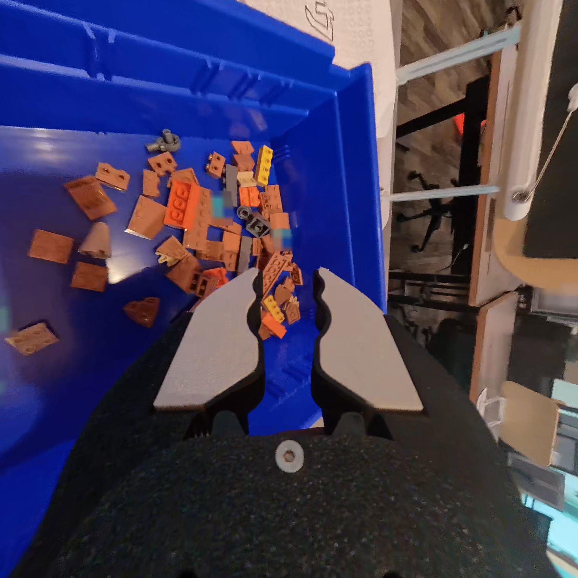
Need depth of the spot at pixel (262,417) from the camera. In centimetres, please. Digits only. 15.9
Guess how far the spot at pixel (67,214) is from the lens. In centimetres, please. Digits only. 14.5
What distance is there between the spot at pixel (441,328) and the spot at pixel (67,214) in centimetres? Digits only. 205.8
